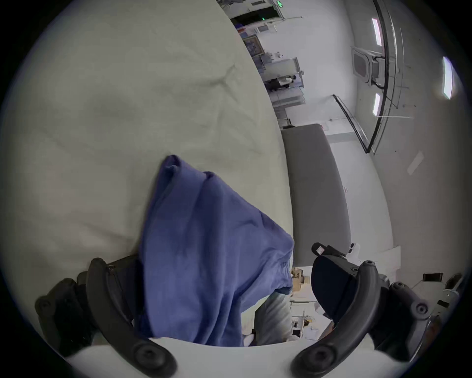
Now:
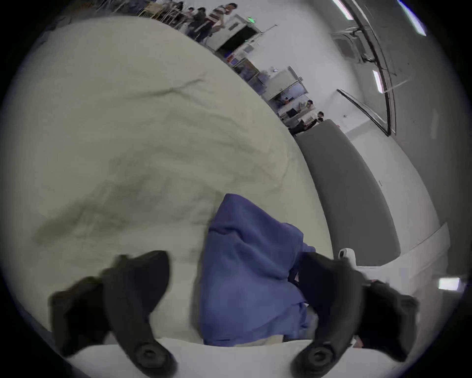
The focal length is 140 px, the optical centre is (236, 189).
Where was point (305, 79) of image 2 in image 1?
[305, 74]
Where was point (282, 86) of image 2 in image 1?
[281, 72]
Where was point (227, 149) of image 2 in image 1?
[250, 154]
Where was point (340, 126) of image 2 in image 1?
[324, 129]
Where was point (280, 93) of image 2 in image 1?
[276, 79]
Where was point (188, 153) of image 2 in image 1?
[233, 163]
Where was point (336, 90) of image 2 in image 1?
[332, 95]
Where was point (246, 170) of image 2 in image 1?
[258, 174]
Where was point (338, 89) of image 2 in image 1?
[334, 95]
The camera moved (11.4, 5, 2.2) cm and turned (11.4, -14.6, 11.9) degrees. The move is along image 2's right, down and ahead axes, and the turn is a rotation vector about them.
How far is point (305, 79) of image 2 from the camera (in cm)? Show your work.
Match in image 1: (305, 74)
Lens distortion: too large to triangulate
Depth ≈ 500.8 cm
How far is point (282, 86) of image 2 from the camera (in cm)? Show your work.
Match in image 1: (281, 72)
Lens distortion: too large to triangulate
Depth ≈ 551.8 cm
